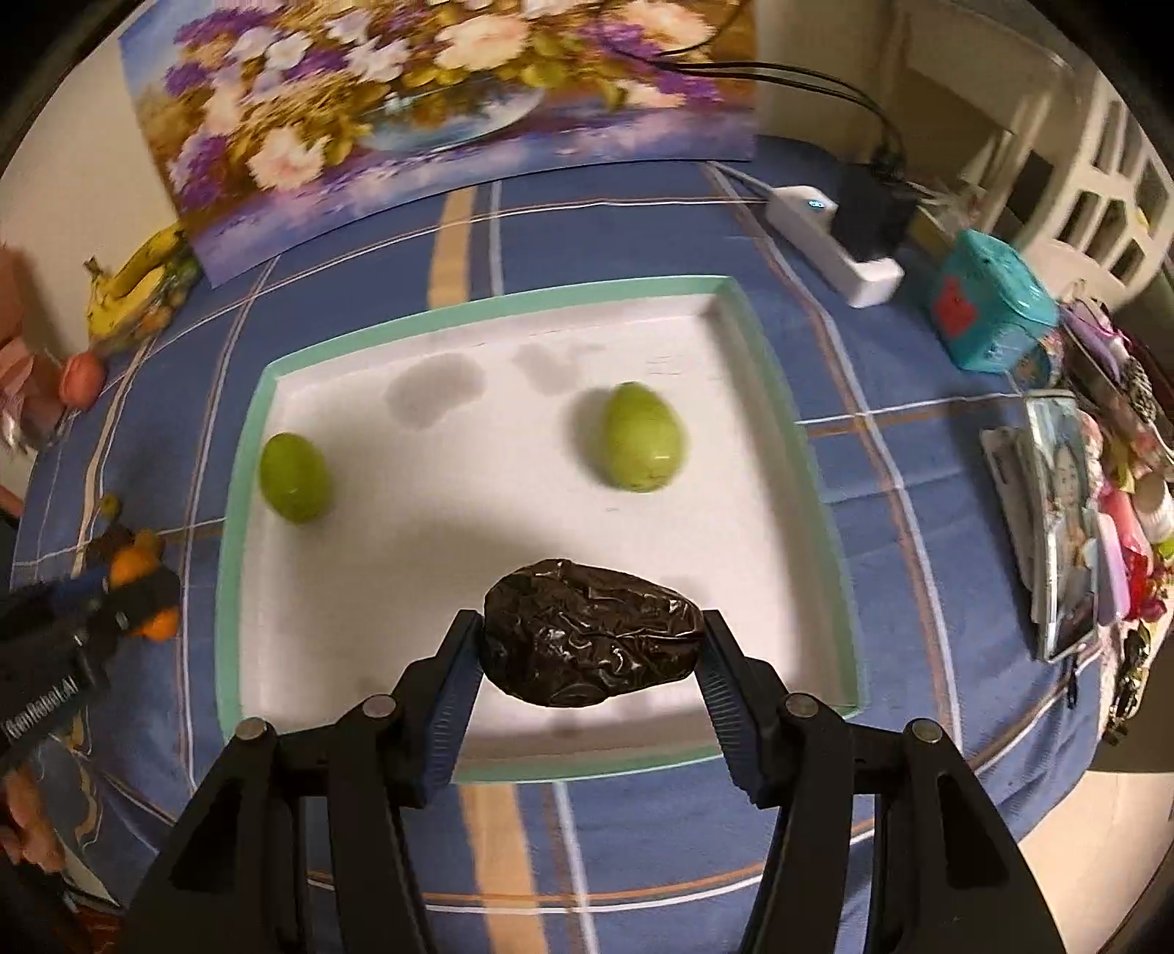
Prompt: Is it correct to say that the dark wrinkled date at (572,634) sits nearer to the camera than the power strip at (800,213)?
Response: Yes.

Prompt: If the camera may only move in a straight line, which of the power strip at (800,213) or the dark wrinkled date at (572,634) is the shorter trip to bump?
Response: The dark wrinkled date.

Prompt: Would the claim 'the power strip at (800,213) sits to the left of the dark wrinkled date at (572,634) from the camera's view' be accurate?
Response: No.

